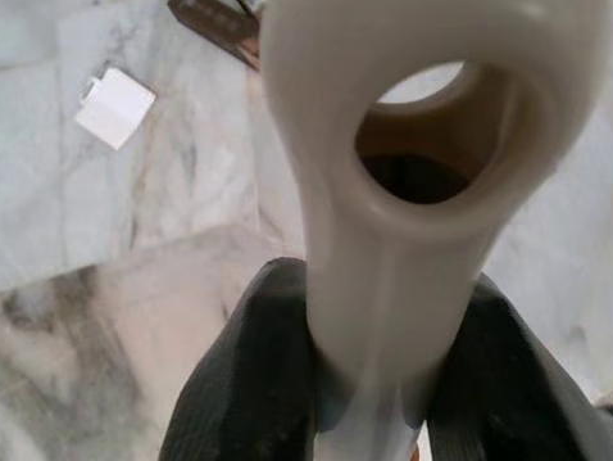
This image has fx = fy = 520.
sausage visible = No.
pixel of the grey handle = <427, 156>
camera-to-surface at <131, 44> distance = 0.829 metres.
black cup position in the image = Can't see any black cup.
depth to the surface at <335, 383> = 0.073 metres.
